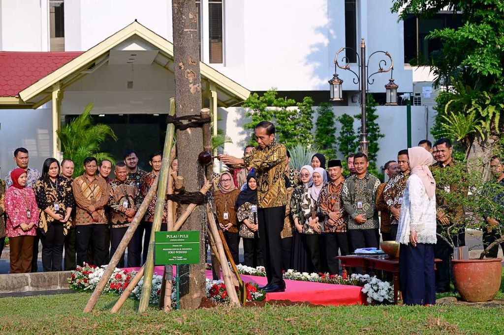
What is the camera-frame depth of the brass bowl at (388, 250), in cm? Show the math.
Edge pixels: (380, 248), (399, 248)
Actual size parallel to the image plane ≈ 24.9 cm
Size in the image = 399 − 380 = 19 px
Focal length ≈ 780 px
Distance = focal length × actual size / size in the image = 780 × 24.9 / 19 = 1022.2 cm
